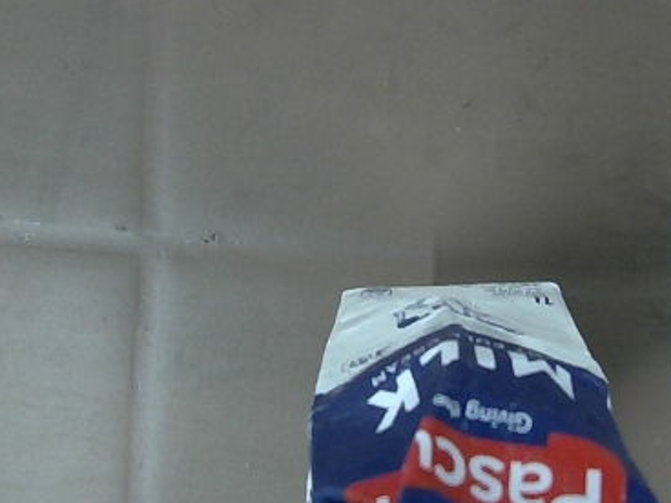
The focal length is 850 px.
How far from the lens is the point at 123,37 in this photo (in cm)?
34.7

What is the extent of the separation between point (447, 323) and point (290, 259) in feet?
0.52

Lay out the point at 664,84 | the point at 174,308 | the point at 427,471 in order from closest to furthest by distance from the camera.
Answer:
1. the point at 427,471
2. the point at 664,84
3. the point at 174,308

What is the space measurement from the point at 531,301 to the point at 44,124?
222 mm

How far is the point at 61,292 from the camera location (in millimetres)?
360

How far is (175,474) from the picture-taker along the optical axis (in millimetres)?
363

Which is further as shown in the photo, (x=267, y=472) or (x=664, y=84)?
(x=267, y=472)

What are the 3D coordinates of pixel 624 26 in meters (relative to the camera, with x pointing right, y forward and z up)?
(0.113, 0.326, 0.088)

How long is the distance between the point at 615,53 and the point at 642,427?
15.2 cm

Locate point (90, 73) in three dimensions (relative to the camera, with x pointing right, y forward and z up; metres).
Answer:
(-0.097, 0.350, 0.071)

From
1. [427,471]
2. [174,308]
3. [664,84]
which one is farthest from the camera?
[174,308]

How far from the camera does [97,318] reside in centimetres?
36.0

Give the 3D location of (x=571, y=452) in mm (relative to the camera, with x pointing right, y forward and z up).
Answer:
(40, 139, -34)

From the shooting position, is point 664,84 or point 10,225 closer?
point 664,84

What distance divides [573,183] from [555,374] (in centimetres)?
18.4

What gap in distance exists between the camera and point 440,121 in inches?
13.28

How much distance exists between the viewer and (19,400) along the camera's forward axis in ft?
1.20

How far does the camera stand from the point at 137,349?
359 mm

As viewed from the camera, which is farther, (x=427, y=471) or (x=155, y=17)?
(x=155, y=17)

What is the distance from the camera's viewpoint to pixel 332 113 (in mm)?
342

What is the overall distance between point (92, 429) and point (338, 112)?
0.552 feet

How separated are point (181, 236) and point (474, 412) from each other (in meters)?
0.23

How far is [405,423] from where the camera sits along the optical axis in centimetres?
15.5
